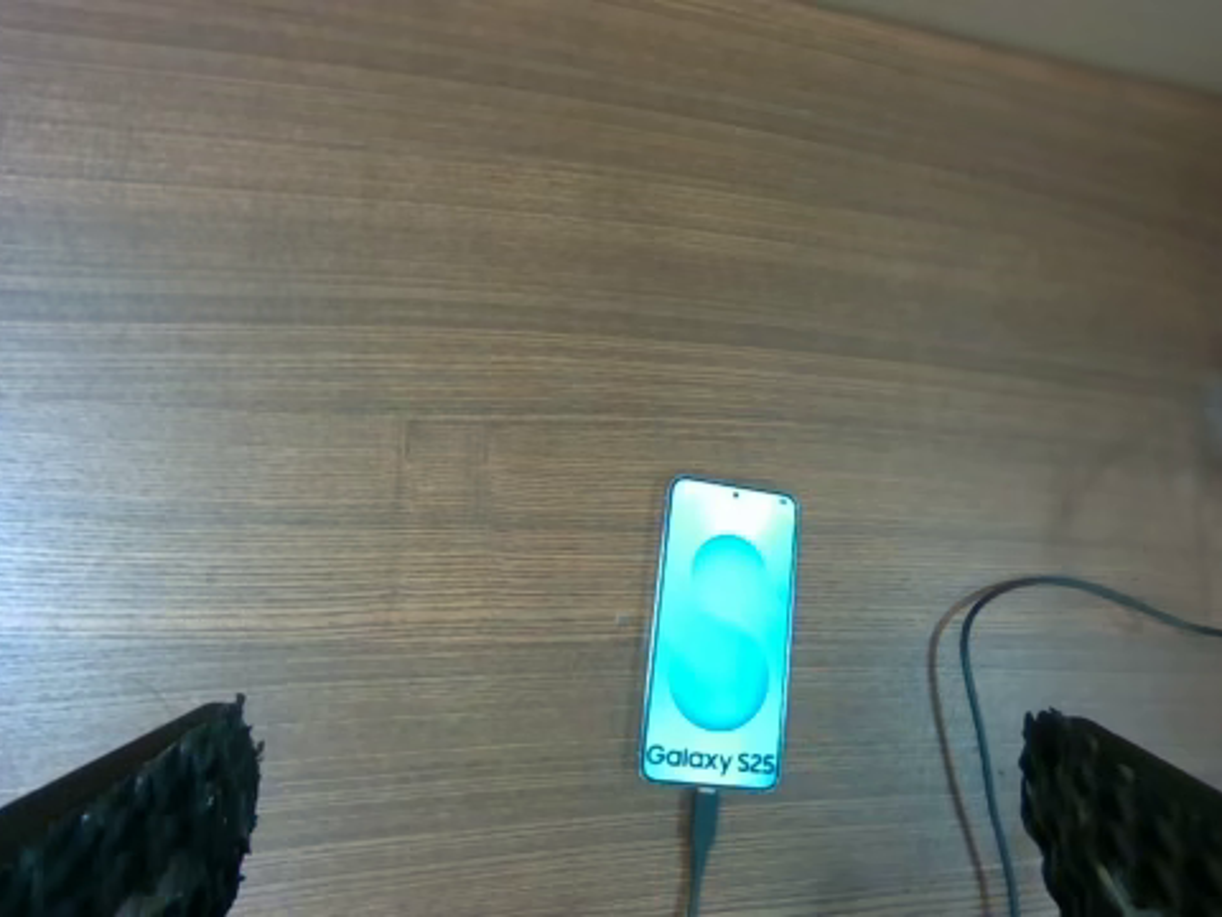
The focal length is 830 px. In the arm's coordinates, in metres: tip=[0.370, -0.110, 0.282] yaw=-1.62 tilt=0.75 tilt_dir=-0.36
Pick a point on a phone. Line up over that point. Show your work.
Phone: pixel (724, 589)
Going straight down, the gripper lands at: (470, 689)
Gap right in the picture ≈ 0.119 m
Gap up in the picture ≈ 0.049 m
Picture right, in the arm's axes = (cos(yaw), sin(yaw)) = (cos(-1.62), sin(-1.62)) = (-0.049, -0.999)
Picture up, in the arm's axes = (-sin(yaw), cos(yaw)) = (0.999, -0.049)
Move = gap right · picture right + gap up · picture up = 0.119 · (-0.049, -0.999) + 0.049 · (0.999, -0.049) = (0.043, -0.121) m
Goal = tip + move = (0.370, -0.110) + (0.043, -0.121) = (0.413, -0.231) m
Distance to move = √(0.043² + (-0.121)²) = 0.128 m
Lined up already (within 0.02 m)? 0.128 ≥ 0.02, so no
